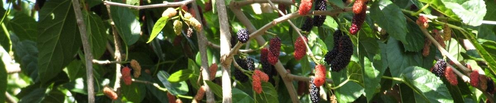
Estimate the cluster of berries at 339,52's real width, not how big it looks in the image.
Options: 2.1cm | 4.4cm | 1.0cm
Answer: 2.1cm
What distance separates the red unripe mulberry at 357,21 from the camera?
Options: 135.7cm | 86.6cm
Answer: 86.6cm
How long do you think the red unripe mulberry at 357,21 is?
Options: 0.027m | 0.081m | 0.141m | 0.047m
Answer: 0.027m
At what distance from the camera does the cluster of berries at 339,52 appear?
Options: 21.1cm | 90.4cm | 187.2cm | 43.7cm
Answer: 90.4cm
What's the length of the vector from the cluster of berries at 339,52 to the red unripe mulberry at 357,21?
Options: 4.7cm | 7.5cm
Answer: 4.7cm
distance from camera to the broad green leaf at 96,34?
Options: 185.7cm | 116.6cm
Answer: 116.6cm
